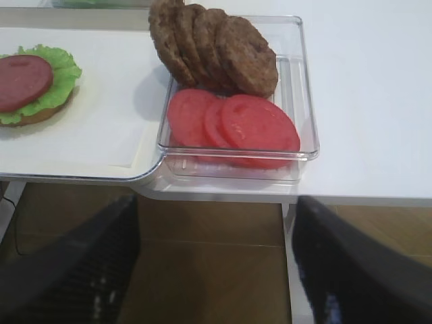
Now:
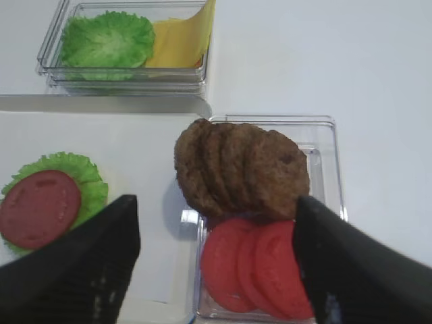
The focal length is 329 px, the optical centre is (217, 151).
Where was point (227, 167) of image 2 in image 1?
[198, 33]
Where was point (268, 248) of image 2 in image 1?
[235, 109]
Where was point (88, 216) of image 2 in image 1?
[58, 92]
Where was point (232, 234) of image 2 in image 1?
[201, 98]
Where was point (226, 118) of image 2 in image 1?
hidden
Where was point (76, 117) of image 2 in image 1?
[57, 31]
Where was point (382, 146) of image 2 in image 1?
[347, 55]
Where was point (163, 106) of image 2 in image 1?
[142, 22]
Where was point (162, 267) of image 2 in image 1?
[129, 141]
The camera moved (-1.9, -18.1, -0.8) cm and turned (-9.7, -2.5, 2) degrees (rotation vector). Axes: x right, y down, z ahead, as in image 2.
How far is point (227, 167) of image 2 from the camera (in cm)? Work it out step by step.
In image 1: (198, 33)
Lens distortion: small
With the camera's turn undone = (198, 33) rotated by (9.7, 2.5, -2) degrees = (206, -34)
Parallax in y = -34 - 167 = -201 px
Pixels from centre = -34 - 151 = -185 px
Depth = (focal length * move down - pixels from centre * move ahead) / parallax = (329 * (-18.1) - (-185) * (-0.8)) / (-201) = (-5954.9 - 148) / (-201) = -6102.9 / (-201) = 30.4 cm
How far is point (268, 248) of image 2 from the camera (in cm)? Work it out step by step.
In image 1: (235, 109)
Lens distortion: small
With the camera's turn undone = (235, 109) rotated by (9.7, 2.5, -2) degrees = (248, 49)
Parallax in y = 49 - 248 = -199 px
Pixels from centre = 49 - 151 = -102 px
Depth = (focal length * move down - pixels from centre * move ahead) / parallax = (329 * (-18.1) - (-102) * (-0.8)) / (-199) = (-5954.9 - 81.6) / (-199) = -6036.5 / (-199) = 30.3 cm
